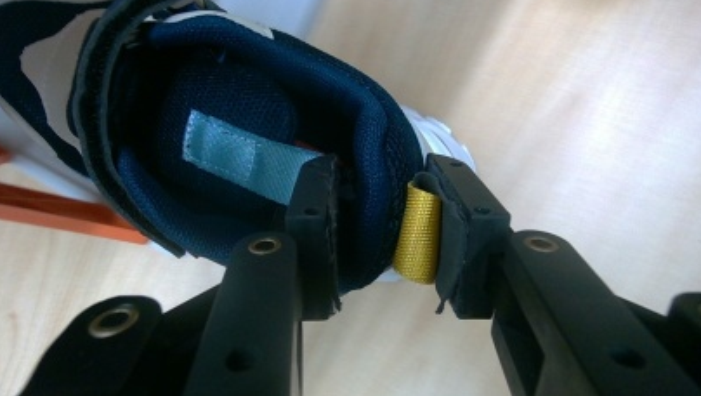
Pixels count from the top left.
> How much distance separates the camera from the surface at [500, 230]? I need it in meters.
0.080 m
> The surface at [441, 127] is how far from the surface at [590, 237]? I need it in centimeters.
8.3 cm
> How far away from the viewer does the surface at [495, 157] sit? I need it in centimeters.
17.5 cm
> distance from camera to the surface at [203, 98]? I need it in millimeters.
113 mm
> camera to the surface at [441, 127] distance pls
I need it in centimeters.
17.6 cm
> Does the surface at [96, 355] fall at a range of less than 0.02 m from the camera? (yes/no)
No
